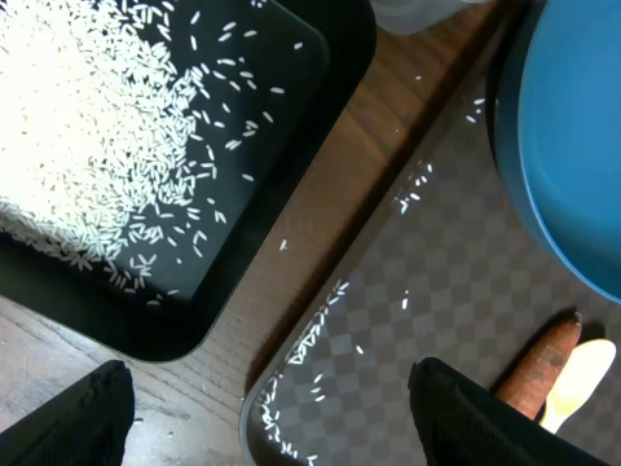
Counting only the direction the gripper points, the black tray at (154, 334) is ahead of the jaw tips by 10 centimeters.
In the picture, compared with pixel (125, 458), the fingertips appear higher.
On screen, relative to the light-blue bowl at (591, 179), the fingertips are lower.
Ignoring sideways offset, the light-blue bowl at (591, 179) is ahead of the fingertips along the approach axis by 16 centimeters.
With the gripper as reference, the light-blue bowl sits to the right.
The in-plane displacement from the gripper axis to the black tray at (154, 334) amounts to 6 centimeters left and 7 centimeters down.
